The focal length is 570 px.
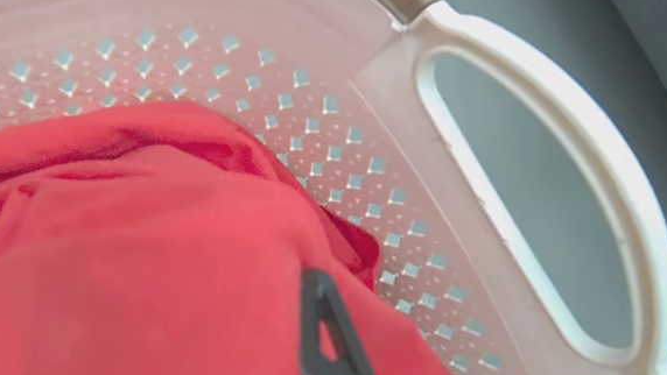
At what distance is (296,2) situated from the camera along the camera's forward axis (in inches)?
6.41

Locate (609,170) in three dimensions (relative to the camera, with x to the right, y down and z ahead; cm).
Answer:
(5.8, -0.3, 12.2)

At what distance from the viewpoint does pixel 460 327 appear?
0.184 m

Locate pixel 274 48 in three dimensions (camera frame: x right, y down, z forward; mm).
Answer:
(-18, -42, 177)

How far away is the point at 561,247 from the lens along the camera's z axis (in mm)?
354

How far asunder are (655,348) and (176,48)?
0.510 ft

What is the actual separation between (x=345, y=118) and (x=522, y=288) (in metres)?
0.074

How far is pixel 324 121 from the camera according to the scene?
0.623ft

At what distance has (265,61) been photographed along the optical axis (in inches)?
7.20

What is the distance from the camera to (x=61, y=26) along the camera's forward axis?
0.521ft

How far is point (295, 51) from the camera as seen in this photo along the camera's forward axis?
176 millimetres

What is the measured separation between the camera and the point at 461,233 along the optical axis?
0.559 feet

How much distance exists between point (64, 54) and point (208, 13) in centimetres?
4.4

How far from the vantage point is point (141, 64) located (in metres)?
0.184

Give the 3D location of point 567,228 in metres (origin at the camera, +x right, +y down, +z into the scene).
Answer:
(0.146, 0.026, 0.359)

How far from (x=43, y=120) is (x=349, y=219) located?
0.108m
